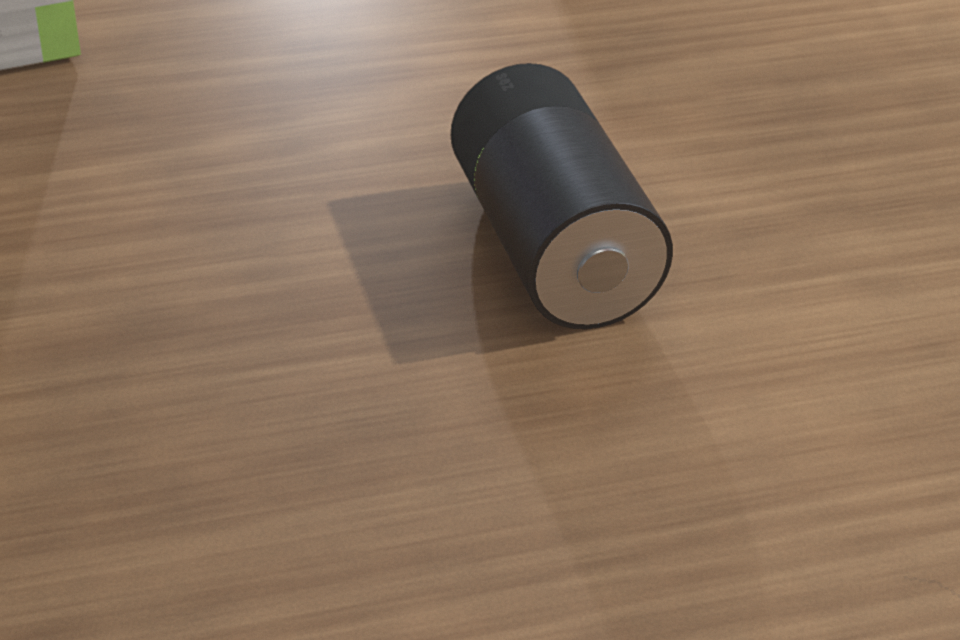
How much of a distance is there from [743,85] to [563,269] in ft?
0.391

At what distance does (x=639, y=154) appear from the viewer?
48.8cm

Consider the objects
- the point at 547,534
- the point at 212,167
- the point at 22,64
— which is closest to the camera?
the point at 547,534

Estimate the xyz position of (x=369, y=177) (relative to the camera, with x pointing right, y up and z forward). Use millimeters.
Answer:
(-27, 35, 480)

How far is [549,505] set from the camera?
1.270ft

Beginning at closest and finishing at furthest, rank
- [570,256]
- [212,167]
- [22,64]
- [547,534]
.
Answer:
1. [547,534]
2. [570,256]
3. [212,167]
4. [22,64]

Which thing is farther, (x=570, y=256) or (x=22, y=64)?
(x=22, y=64)

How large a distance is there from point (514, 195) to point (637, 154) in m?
0.069

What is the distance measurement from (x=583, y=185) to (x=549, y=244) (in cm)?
1.5

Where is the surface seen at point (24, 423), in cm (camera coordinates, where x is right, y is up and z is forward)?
(-9.4, -2.1, 40.7)

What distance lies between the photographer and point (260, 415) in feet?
1.341

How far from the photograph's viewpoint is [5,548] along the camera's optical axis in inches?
14.87

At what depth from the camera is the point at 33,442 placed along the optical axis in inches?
15.83

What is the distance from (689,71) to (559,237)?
0.403ft

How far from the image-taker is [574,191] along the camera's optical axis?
0.417 metres

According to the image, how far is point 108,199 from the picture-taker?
0.472 meters

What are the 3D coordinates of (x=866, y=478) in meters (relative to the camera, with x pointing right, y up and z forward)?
(0.077, -0.032, 0.393)

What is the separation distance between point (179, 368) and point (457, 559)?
0.274 feet

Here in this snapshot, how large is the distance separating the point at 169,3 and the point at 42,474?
196 millimetres

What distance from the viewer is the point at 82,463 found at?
1.302 feet

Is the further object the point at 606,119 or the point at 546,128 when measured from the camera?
the point at 606,119

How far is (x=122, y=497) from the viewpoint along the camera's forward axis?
1.276 ft

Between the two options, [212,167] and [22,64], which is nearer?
[212,167]
